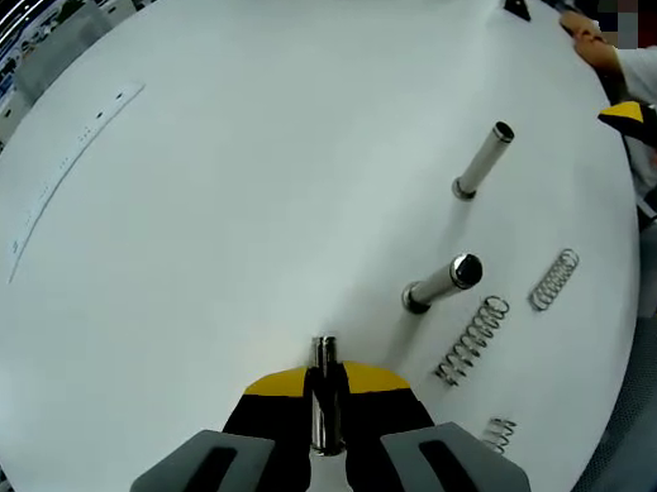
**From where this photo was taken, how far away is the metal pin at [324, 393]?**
11.8cm.

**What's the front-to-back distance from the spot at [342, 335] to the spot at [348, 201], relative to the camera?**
2.6cm.

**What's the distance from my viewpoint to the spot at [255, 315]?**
13.6cm.

